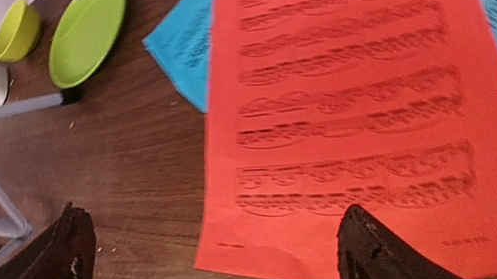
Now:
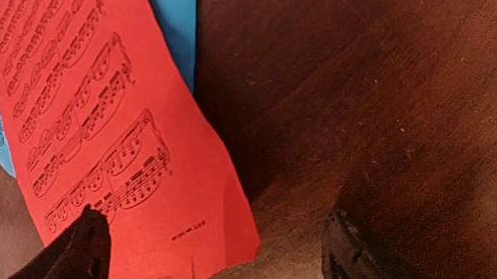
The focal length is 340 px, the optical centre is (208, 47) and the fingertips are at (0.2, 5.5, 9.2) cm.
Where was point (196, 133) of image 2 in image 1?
out of view
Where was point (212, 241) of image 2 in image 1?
[491, 255]
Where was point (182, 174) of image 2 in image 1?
[481, 200]
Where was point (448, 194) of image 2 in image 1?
out of view
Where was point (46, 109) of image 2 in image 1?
[314, 75]
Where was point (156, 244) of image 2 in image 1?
[422, 243]
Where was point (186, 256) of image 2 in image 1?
[454, 260]
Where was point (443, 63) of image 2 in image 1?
out of view
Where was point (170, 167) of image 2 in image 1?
[471, 192]
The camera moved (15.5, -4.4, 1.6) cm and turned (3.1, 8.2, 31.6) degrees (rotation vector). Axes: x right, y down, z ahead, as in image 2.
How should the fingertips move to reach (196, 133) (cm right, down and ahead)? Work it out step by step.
In image 1: out of view, so can't triangulate
Depth by eye ≈ 12.3 cm
Right of the camera = (x - centre x) * depth / focal length = (196 - 208) * 12.3 / 340 = -0.4 cm
Down from the camera = (y - centre y) * depth / focal length = (133 - 47) * 12.3 / 340 = 3.1 cm
From the fingertips = (right, down, depth) - fingertips = (-0.4, 3.1, 12.3) - (0.2, 5.5, 9.2) = (-0.6, -2.4, 3.1) cm
Is that point where the fingertips would close? no
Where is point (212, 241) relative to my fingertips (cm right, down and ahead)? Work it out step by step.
In image 1: (491, 255)
Lens distortion: too large to triangulate
Depth by eye ≈ 11.0 cm
Right of the camera ≈ 0.1 cm
Down from the camera ≈ 7.1 cm
From the fingertips = (right, down, depth) - fingertips = (0.1, 7.1, 11.0) - (0.2, 5.5, 9.2) = (-0.1, 1.6, 1.8) cm
Is that point where the fingertips would close? no
